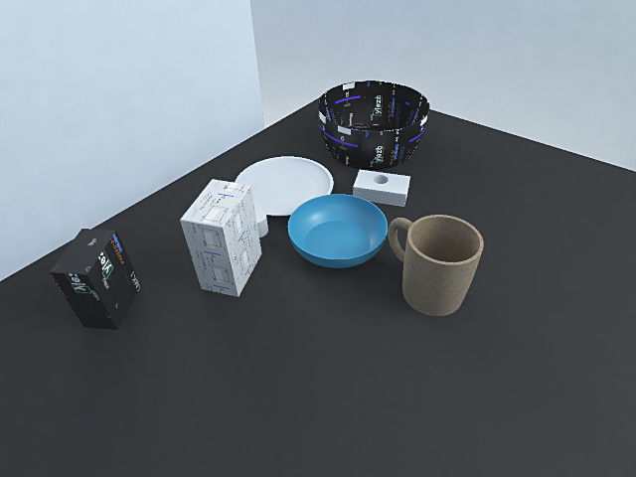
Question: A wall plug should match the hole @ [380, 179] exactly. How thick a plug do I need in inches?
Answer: 0.8 inches.

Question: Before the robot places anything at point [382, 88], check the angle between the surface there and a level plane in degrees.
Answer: 87°.

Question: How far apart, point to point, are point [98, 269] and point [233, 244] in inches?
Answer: 4.9 inches.

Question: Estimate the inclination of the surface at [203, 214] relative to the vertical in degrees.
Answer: 90°.

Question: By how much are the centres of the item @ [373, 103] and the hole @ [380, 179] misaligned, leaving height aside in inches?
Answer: 4.7 inches.

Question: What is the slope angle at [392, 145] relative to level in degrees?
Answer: 82°.

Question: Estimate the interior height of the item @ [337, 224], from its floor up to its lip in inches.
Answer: 1.1 inches.

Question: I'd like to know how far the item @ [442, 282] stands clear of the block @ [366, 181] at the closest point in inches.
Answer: 3.9 inches.

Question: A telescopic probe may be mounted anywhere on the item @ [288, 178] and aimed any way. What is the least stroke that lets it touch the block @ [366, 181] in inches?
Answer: 1.1 inches.

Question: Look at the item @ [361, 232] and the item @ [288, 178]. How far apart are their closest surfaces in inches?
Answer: 0.3 inches.

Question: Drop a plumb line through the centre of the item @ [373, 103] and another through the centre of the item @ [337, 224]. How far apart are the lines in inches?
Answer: 9.0 inches.

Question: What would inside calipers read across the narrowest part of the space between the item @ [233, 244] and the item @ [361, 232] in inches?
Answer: 1.3 inches.

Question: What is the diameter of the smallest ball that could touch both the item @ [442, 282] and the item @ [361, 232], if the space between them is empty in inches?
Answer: 0.2 inches.

